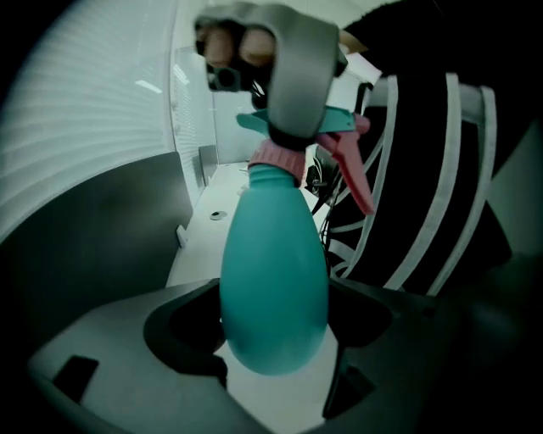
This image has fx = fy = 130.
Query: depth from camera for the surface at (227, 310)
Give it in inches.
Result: 2.4 in
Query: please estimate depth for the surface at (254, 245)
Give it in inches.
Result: 2.5 in
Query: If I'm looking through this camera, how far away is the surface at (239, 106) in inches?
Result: 43.4 in
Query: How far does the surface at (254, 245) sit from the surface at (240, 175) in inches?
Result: 38.9 in
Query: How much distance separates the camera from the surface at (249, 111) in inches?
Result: 45.5 in
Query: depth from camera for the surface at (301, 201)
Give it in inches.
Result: 2.8 in
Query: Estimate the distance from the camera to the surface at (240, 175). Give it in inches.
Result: 37.8 in
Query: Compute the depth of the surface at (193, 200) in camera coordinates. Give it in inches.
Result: 20.9 in
